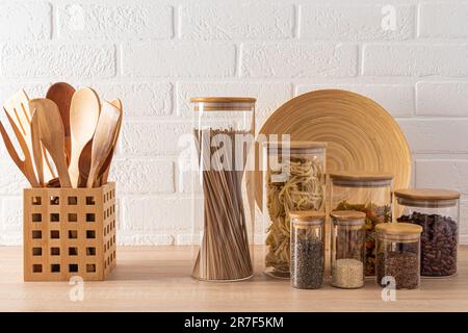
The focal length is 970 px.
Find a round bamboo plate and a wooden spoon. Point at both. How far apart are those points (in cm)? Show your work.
Round bamboo plate: pixel (343, 133), depth: about 171.4 cm
Wooden spoon: pixel (81, 126), depth: about 150.2 cm
Difference across the image: about 43.0 cm
Depth difference = 171.4 - 150.2 = 21.2 cm
Total distance = sqrt(difference across the image^2 + depth difference^2) = sqrt(43.0^2 + 21.2^2) = 47.9 cm
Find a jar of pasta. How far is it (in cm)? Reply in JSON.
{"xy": [289, 195], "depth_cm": 149.1}
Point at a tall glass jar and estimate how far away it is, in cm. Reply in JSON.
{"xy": [225, 188], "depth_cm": 148.0}
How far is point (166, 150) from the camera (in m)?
1.76
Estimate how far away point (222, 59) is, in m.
1.75
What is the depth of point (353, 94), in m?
1.70
